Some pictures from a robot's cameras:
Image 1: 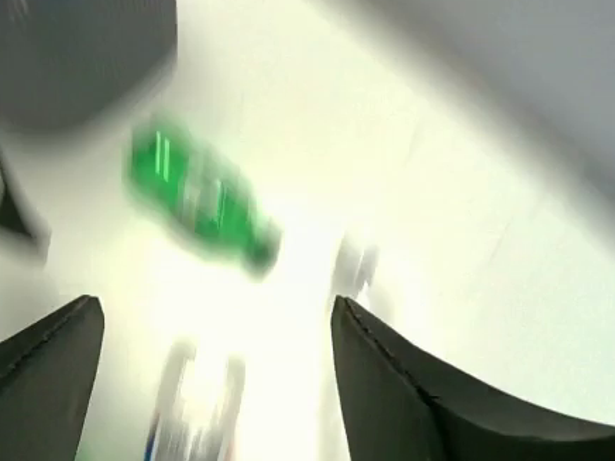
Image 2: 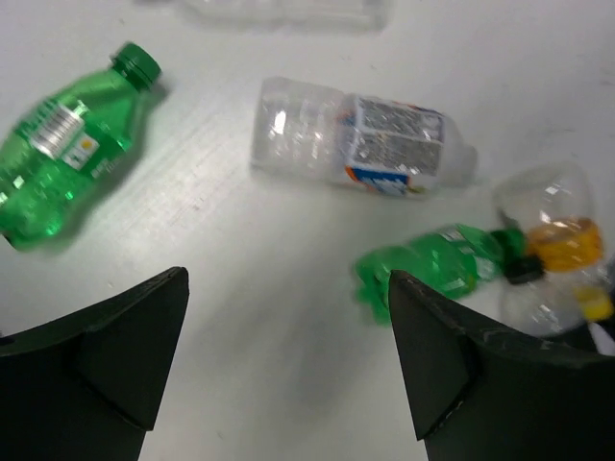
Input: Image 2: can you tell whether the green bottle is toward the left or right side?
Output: left
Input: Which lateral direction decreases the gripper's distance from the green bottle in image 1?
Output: left
